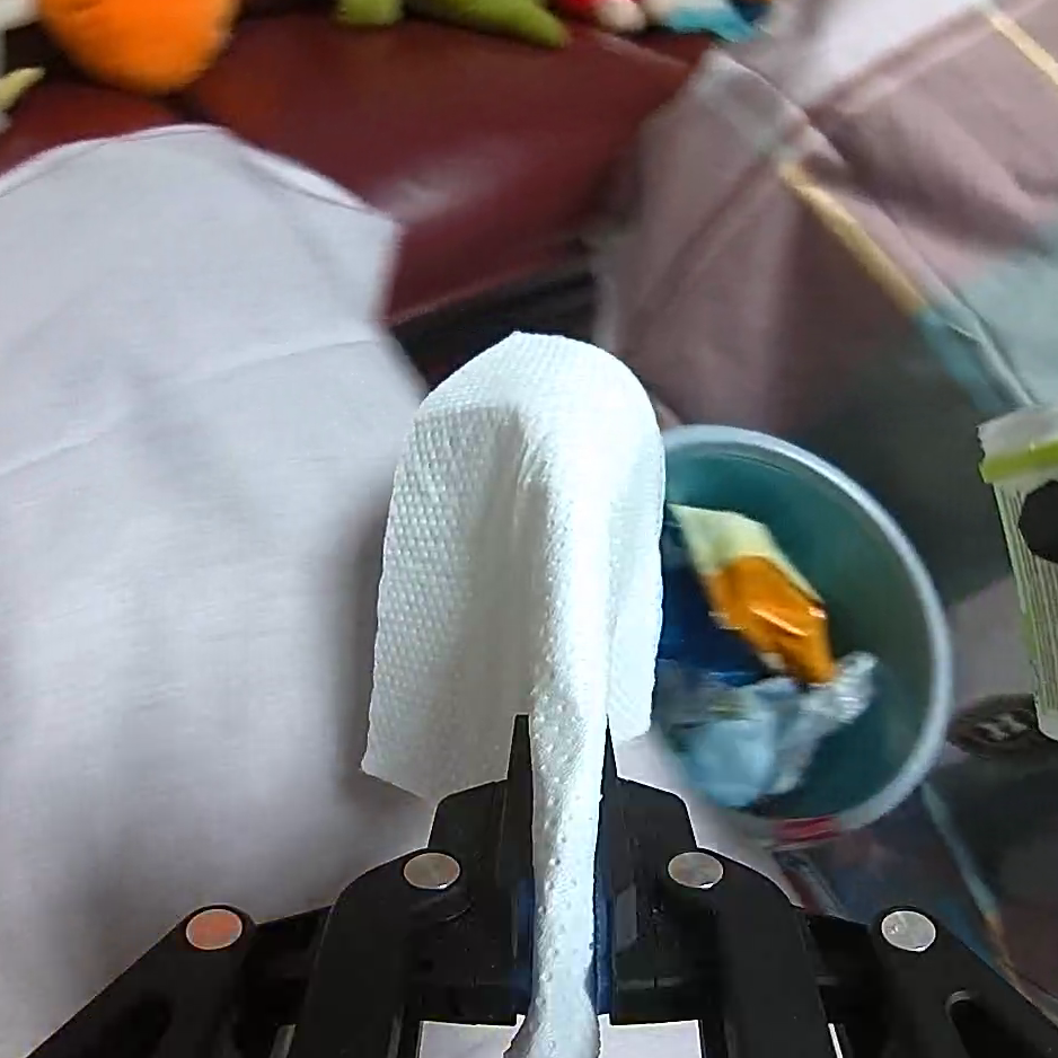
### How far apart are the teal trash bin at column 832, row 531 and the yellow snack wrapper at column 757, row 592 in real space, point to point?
Around 0.074 metres, point to point.

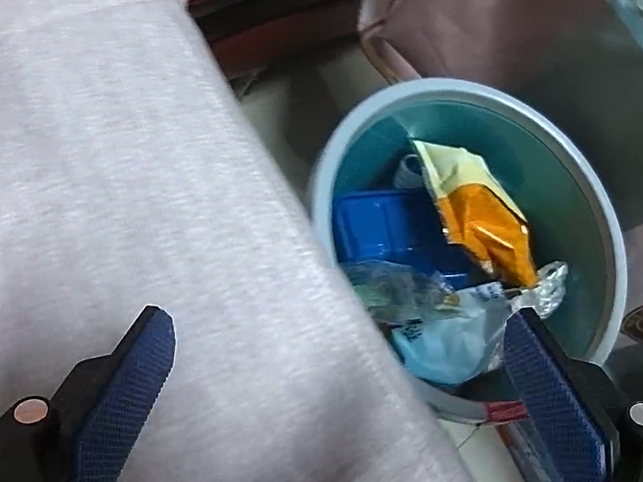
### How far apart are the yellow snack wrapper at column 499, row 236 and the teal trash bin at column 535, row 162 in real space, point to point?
Around 0.067 metres, point to point.

